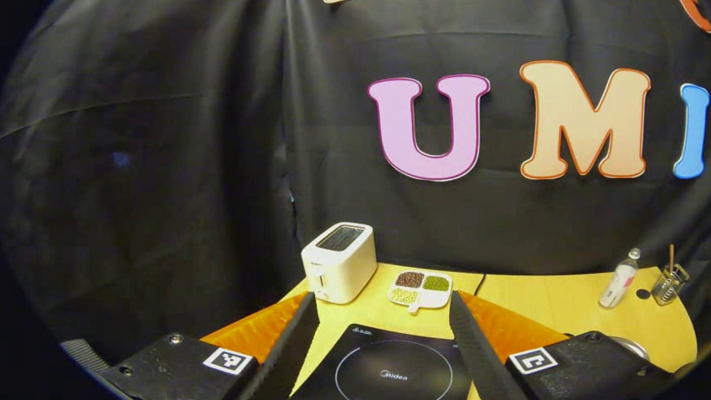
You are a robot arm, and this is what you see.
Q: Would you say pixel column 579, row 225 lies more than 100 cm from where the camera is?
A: no
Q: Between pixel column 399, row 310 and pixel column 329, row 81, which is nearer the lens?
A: pixel column 399, row 310
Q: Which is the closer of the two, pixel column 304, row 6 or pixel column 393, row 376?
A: That's pixel column 393, row 376.
